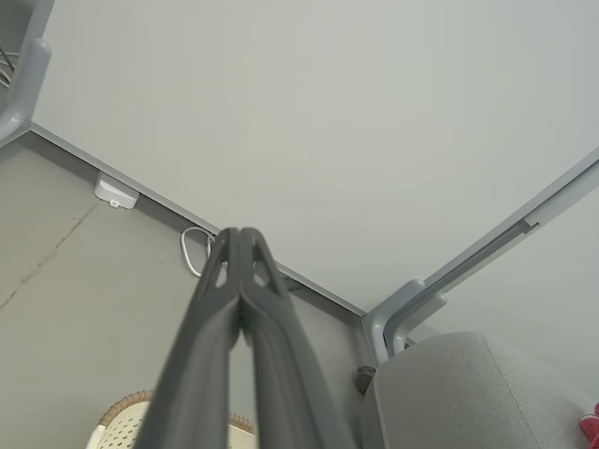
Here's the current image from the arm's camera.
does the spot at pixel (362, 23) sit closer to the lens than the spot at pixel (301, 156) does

Yes

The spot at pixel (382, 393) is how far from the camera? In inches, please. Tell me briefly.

Roughly 28.5 inches.

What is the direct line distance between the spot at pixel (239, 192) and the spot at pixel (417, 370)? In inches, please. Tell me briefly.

Just about 19.1 inches.

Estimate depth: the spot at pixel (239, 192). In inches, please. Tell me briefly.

Around 31.1 inches.

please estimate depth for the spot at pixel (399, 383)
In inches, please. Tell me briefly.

The camera is 27.9 inches from the spot at pixel (399, 383).

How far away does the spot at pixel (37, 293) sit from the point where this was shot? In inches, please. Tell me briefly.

It's 21.3 inches away.

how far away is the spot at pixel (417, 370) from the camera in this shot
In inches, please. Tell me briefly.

27.4 inches.

